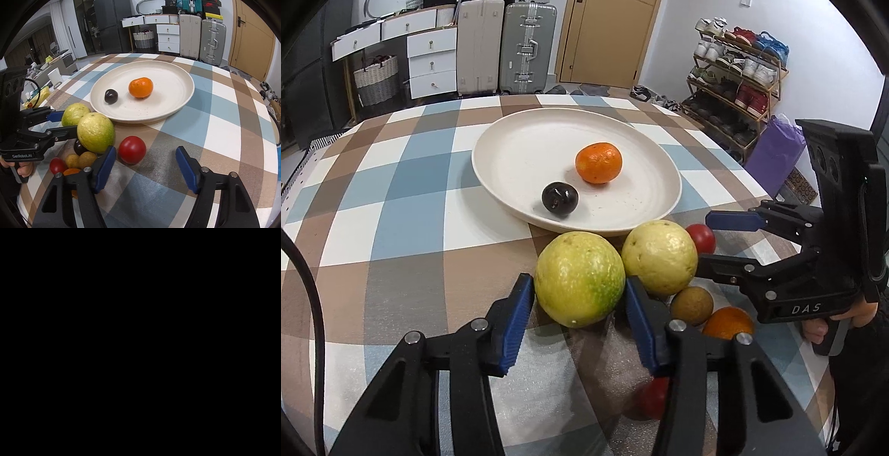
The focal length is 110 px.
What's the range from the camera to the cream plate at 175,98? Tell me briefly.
18.0 centimeters from the camera.
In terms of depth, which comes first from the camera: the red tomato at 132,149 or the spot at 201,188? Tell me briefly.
The spot at 201,188.
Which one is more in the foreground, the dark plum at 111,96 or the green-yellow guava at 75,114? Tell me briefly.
The green-yellow guava, I think.
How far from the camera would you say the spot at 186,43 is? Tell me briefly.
It's 115.2 centimeters away.
